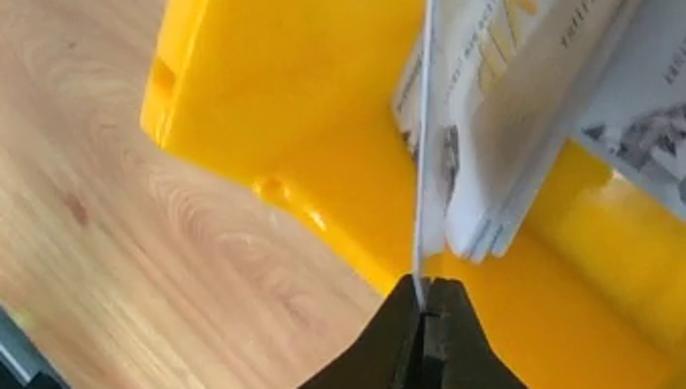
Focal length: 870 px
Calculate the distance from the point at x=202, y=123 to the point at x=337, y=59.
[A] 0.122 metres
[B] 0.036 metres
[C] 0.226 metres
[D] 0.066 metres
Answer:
B
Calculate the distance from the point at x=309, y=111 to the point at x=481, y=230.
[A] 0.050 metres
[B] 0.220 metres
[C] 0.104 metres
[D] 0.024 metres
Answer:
A
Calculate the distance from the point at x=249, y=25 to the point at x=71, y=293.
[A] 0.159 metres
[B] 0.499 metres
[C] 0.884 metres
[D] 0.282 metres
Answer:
D
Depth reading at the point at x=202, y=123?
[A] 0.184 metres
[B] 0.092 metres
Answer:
A
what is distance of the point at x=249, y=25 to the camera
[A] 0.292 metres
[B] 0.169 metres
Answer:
B
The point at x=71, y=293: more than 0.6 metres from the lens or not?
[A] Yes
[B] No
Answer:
B
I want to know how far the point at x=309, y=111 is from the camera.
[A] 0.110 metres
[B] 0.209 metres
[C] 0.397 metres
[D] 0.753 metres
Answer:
B
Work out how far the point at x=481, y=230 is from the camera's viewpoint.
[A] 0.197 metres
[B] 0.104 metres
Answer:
A
